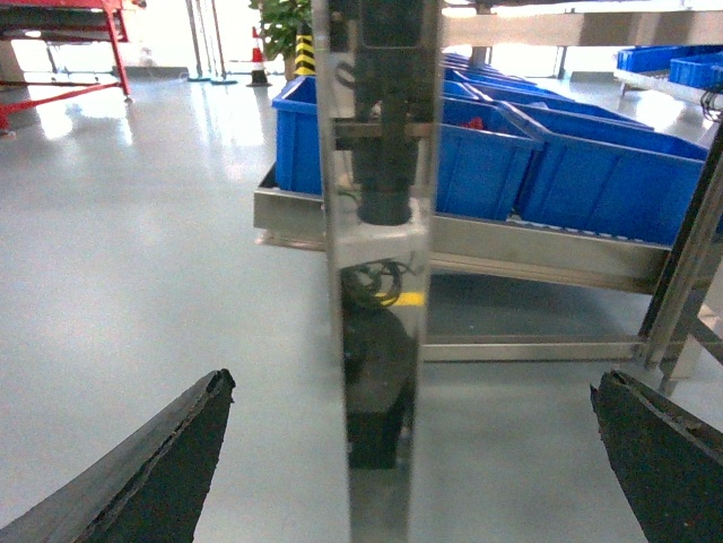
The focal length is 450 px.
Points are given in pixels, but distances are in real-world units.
The Euclidean distance from the point at (78,488) to the point at (299,160) measures 30.7 inches.
Of the point at (299,160) and the point at (78,488), the camera is closer to the point at (78,488).
In this photo, of the point at (690,520) and the point at (682,153), the one closer to the camera is the point at (690,520).
The point at (478,188) is at a depth of 33.3 inches.
The camera sees the point at (180,450) at a depth of 3.1 inches.
The camera is separated from the point at (183,455) by 3.1 inches.
